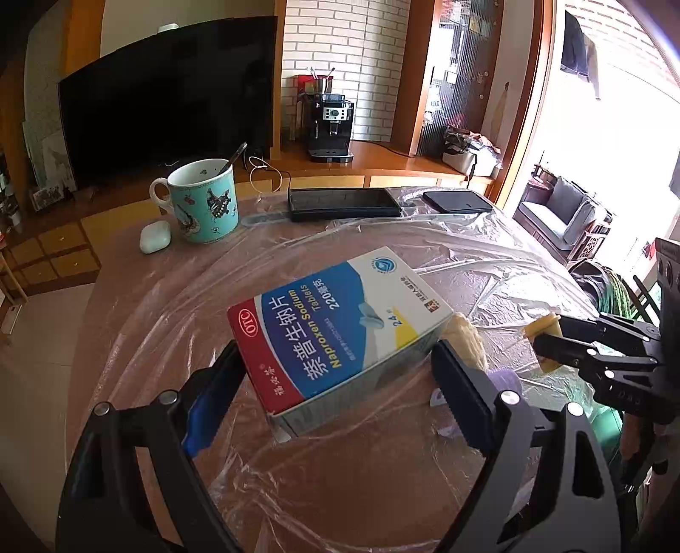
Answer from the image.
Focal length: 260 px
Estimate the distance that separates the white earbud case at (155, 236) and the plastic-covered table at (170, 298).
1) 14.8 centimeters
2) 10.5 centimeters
2) 10.5 centimeters
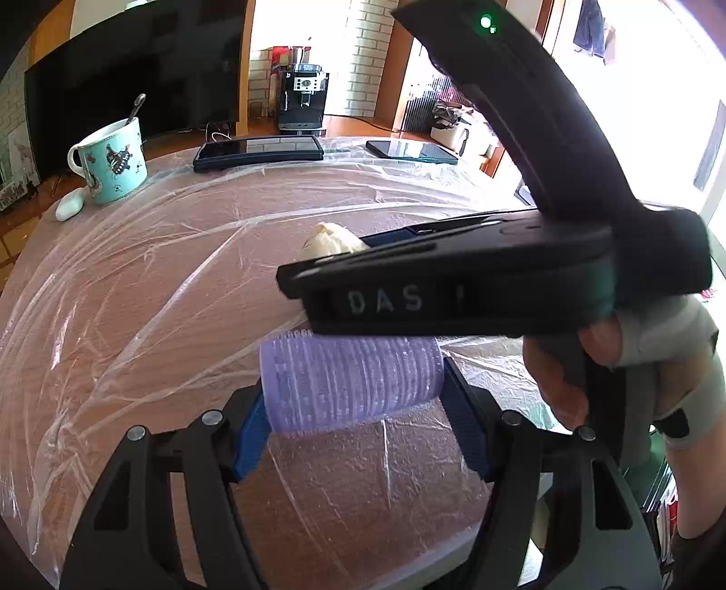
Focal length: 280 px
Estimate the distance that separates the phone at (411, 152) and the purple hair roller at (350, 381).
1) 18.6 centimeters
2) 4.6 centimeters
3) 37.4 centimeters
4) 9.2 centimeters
3) 37.4 centimeters
